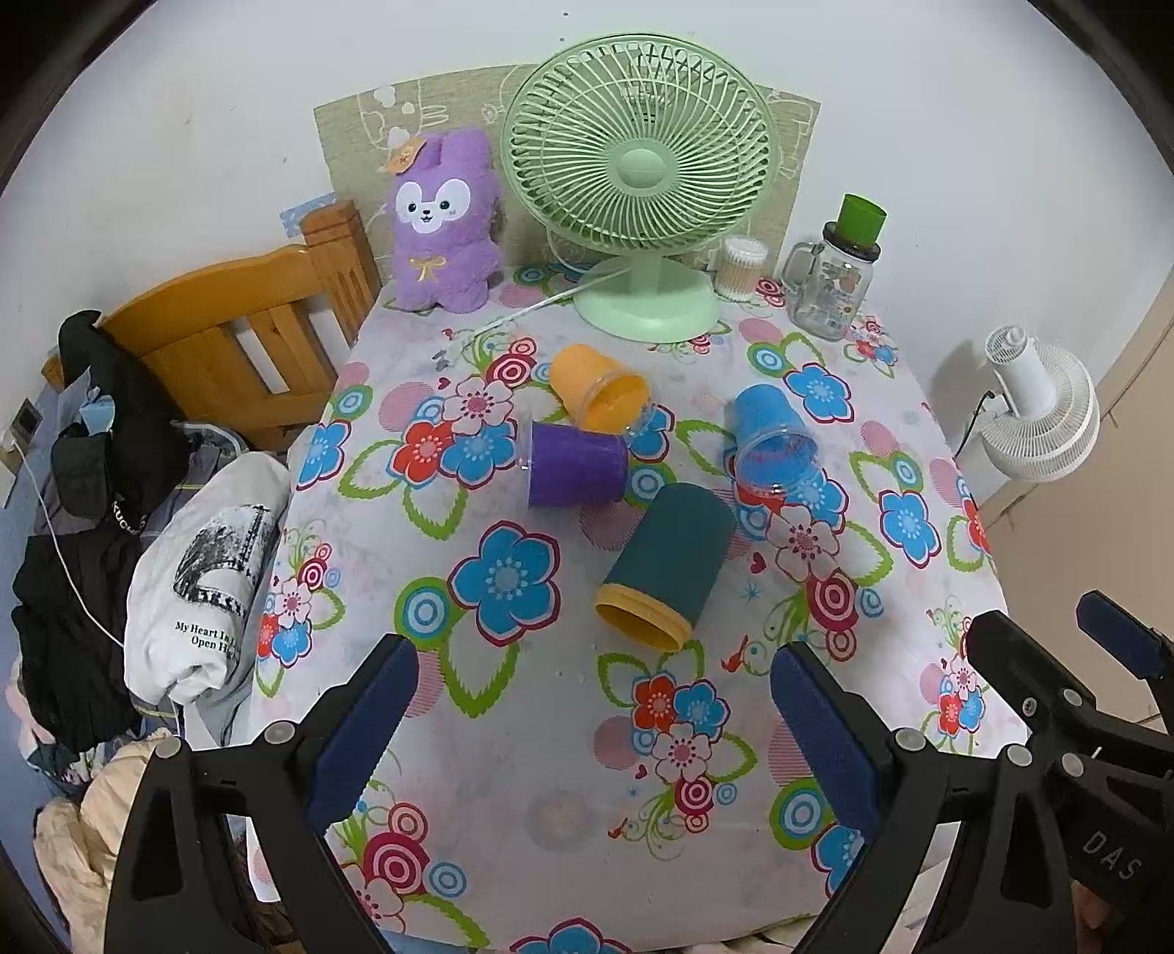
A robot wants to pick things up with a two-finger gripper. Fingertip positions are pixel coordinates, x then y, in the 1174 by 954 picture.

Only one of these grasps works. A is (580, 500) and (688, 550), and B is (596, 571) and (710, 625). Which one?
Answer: B

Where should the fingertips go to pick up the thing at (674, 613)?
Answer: [[617, 536], [725, 591]]

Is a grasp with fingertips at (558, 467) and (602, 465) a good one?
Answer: No

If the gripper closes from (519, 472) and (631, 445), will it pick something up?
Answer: Yes

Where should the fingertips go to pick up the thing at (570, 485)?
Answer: [[522, 470], [638, 462]]

